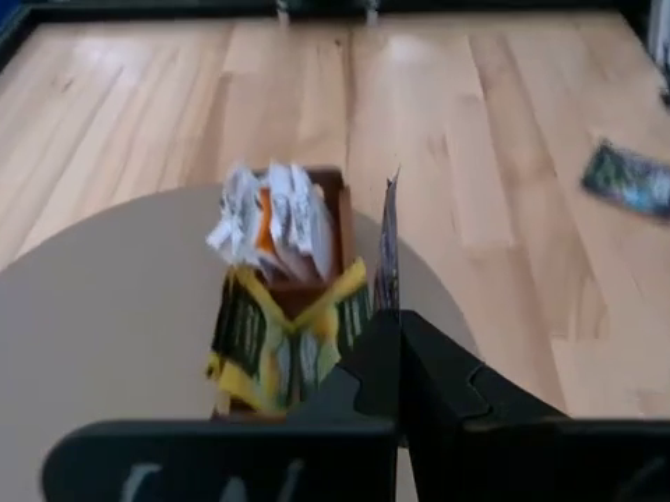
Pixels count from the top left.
1. What's the camera depth reading for point (189, 329)? Measure in inches.
roughly 12.2in
2. Taking depth into account, what's the distance between point (158, 36) and point (233, 287)? Measure in inches.
roughly 17.2in
3. I want to know how far point (286, 307) is from the camera. Measure in inches.
roughly 11.1in
4. Can you tell me whether point (233, 287) or point (151, 403) is closer to the camera?
point (233, 287)
5. How far into the scene is point (257, 46), counting from the camera? Measure in inches.
roughly 20.5in
6. How far is point (257, 46) away from point (286, 307)? Measure in inches.
roughly 14.4in
7. At what distance from the camera does point (404, 70) appear? Measure in inches.
roughly 18.9in
